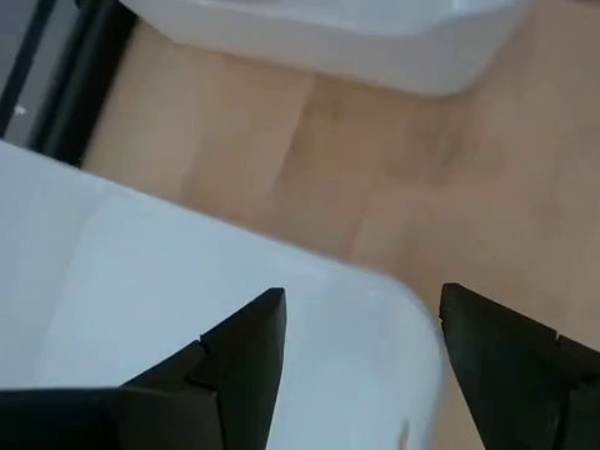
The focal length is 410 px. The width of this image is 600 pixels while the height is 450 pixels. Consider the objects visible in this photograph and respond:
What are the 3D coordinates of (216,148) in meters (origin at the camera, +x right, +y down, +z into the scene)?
(-0.043, -0.040, 0.215)

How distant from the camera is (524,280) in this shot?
6.65 inches

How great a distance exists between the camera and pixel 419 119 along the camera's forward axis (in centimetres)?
18.9

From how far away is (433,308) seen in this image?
0.582ft

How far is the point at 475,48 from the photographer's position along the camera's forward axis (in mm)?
138

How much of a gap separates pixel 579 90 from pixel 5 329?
276 millimetres

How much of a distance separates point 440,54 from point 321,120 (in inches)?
2.87

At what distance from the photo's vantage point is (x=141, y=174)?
0.731 ft

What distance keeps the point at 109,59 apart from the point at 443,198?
0.197m

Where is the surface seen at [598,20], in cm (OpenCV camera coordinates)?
(13.4, -9.2, 17.4)

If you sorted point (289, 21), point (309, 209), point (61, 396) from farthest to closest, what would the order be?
1. point (309, 209)
2. point (289, 21)
3. point (61, 396)

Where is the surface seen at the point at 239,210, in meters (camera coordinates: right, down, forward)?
(-0.030, -0.007, 0.207)

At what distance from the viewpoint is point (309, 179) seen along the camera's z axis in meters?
0.200

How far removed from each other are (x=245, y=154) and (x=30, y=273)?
4.37 inches

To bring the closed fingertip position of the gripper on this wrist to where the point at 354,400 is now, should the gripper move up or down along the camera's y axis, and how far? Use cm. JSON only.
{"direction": "down", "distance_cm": 5.7}

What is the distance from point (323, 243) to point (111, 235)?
0.096 meters

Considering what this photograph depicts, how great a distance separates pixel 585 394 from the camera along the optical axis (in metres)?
0.053

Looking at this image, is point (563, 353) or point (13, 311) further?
point (13, 311)

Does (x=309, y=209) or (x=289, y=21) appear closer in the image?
(x=289, y=21)

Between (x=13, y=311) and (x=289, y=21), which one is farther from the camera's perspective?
(x=13, y=311)

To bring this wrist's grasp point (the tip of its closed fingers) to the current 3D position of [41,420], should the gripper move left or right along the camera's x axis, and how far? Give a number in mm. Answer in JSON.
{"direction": "left", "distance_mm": 39}

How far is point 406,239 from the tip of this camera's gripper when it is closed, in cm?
8.4

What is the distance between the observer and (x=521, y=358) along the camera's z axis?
0.220ft

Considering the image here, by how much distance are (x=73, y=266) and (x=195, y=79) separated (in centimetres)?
11.4

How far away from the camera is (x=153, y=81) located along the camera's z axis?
0.758 feet

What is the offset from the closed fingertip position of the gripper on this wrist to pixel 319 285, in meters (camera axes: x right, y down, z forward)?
(-0.007, 0.006, 0.069)

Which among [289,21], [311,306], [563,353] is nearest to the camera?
[563,353]
